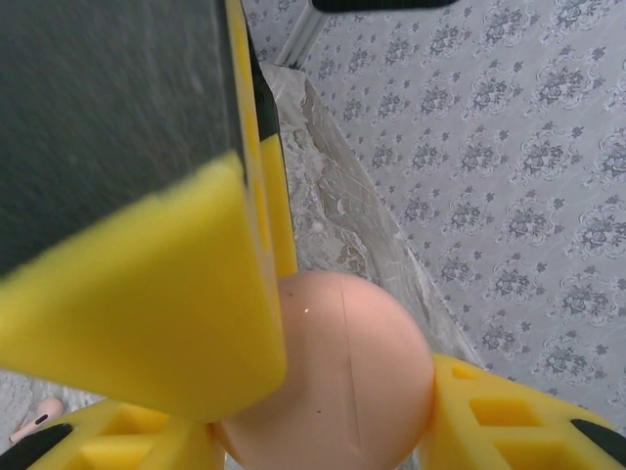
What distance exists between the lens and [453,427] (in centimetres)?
6.1

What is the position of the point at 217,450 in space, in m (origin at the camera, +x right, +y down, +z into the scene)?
(-0.019, 0.041, 0.073)

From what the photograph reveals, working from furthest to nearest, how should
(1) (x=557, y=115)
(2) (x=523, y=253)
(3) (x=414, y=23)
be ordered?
(3) (x=414, y=23)
(2) (x=523, y=253)
(1) (x=557, y=115)

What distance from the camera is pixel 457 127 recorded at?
57.1cm

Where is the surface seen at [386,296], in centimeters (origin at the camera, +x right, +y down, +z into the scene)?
(1.5, 1.2, 7.7)

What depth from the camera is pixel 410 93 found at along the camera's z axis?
2.048 feet

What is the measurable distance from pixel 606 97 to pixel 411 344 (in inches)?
20.26

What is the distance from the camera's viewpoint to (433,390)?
2.97 inches

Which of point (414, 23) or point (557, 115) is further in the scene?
point (414, 23)

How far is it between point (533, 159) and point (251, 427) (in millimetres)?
540

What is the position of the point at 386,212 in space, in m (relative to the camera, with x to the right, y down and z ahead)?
(0.123, -0.038, 0.650)

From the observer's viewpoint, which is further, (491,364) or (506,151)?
(491,364)

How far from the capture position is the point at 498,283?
1.796 ft

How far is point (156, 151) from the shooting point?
5.5 cm

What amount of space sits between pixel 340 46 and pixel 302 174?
309mm

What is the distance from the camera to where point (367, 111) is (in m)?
0.696

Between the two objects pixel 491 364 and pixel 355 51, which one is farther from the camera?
pixel 355 51

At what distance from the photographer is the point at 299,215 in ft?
1.754

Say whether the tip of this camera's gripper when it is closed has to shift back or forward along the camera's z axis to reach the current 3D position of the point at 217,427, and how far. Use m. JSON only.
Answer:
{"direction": "back", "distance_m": 0.020}

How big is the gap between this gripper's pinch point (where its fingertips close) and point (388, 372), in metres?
0.028

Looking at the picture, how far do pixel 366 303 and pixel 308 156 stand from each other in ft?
1.865

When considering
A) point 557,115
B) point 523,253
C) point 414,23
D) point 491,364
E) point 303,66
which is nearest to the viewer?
point 557,115

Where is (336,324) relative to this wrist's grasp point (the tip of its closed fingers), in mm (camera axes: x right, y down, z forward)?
(3, -19, -23)

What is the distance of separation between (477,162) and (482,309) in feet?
0.719

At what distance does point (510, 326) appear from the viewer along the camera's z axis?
0.542 m

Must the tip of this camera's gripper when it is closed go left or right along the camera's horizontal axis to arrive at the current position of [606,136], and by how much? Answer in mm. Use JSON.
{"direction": "right", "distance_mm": 338}

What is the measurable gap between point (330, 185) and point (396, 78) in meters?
0.220
